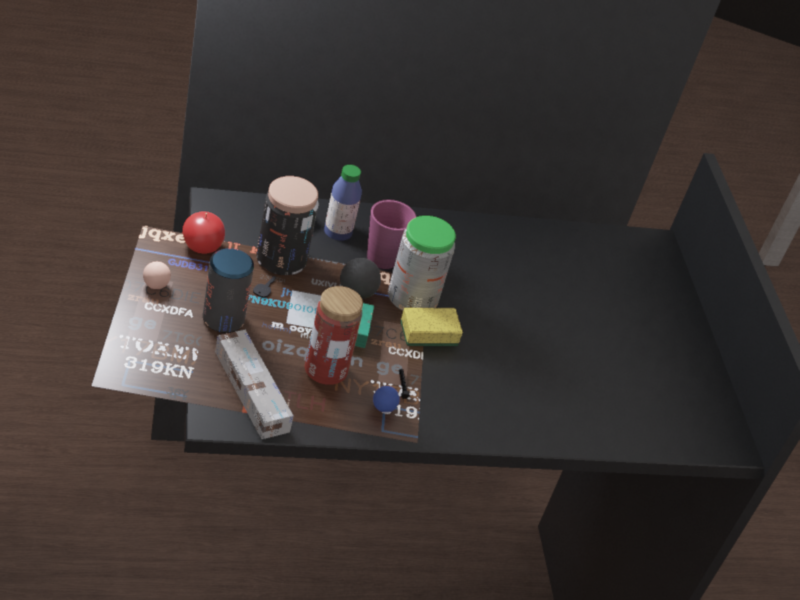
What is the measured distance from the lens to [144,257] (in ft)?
6.86

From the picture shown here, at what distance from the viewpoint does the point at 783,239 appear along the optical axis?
12.804ft

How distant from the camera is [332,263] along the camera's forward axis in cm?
217.1

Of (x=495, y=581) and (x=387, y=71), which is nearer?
(x=387, y=71)

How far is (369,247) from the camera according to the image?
2175 mm

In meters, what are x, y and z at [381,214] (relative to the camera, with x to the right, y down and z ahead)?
(-0.031, -0.143, 2.176)

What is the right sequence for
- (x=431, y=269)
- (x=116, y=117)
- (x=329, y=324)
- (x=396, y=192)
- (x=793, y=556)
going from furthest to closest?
(x=116, y=117) → (x=793, y=556) → (x=396, y=192) → (x=431, y=269) → (x=329, y=324)

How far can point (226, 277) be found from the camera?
6.307ft

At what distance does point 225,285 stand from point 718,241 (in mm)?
865

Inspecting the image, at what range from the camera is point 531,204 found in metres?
2.64

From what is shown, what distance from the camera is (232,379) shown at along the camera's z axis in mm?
1925

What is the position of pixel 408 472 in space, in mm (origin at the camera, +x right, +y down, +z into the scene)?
(20, 410, 3100)

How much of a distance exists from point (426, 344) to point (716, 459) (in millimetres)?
484

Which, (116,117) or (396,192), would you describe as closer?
(396,192)

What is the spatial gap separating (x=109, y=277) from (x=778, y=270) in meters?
2.00

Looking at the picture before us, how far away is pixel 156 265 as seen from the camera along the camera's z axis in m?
2.02

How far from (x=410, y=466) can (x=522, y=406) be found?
113.3 cm
